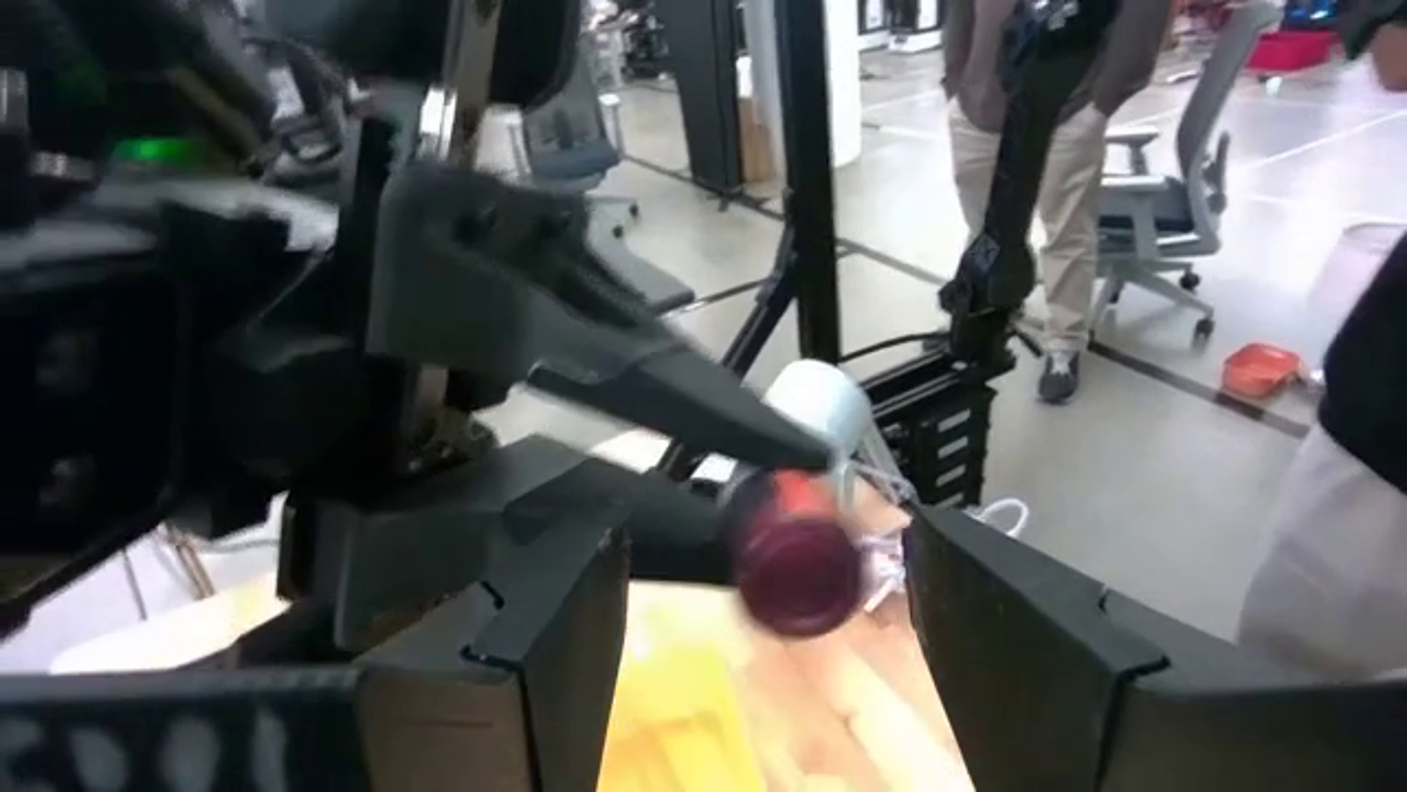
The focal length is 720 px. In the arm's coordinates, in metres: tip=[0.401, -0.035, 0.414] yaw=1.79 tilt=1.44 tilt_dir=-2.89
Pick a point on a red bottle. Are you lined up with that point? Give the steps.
Red bottle: at (794, 557)
Where the gripper would land if lowered straight down: (775, 527)
Offset right in the image ≈ 0.002 m
Offset up in the image ≈ -0.012 m
Image right, in the arm's axes = (cos(yaw), sin(yaw)) = (cos(1.79), sin(1.79)) = (-0.217, 0.976)
Image up, in the arm's axes = (-sin(yaw), cos(yaw)) = (-0.976, -0.217)
Move = offset right × image right + offset up × image up = 0.002 × (-0.217, 0.976) + (-0.012) × (-0.976, -0.217) = (0.011, 0.005) m
Goal = tip + move = (0.401, -0.035) + (0.011, 0.005) = (0.412, -0.030) m
Length of the move = √(0.011² + 0.005²) = 0.012 m
Lined up (within 0.02 m)? 0.012 < 0.02, so yes
